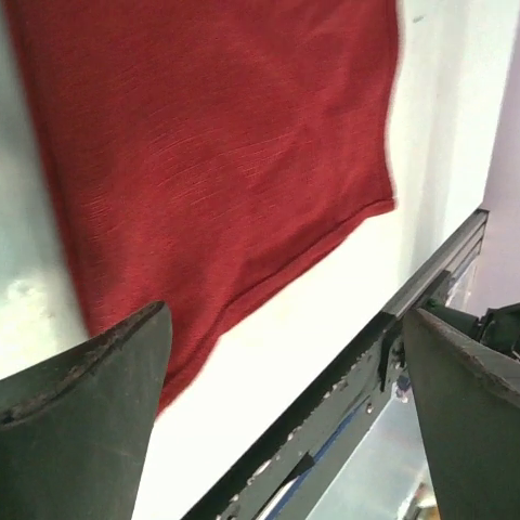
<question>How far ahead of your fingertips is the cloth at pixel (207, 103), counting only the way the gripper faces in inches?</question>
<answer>3.4 inches</answer>
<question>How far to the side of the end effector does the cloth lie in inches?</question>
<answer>Left: 1.3 inches</answer>
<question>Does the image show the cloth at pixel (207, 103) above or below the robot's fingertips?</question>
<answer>Above</answer>
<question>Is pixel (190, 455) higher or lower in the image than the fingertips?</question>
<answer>Lower</answer>
